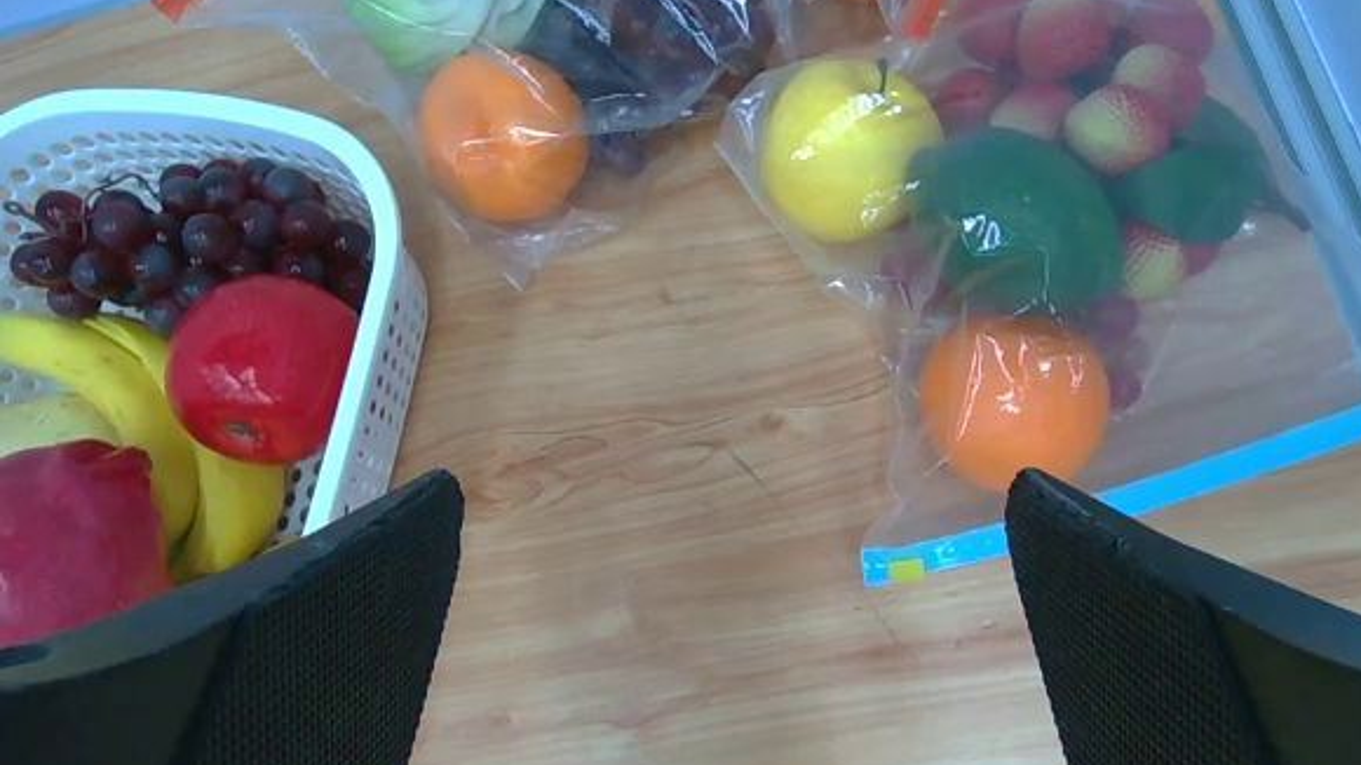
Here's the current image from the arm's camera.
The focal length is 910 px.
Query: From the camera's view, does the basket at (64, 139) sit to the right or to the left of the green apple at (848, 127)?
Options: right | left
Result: left
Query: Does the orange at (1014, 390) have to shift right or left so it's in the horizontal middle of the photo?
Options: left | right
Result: left
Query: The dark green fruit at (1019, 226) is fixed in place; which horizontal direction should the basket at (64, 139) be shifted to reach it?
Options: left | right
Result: right
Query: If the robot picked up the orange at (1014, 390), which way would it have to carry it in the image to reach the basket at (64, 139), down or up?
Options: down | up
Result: up
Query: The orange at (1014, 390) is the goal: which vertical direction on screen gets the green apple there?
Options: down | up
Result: down
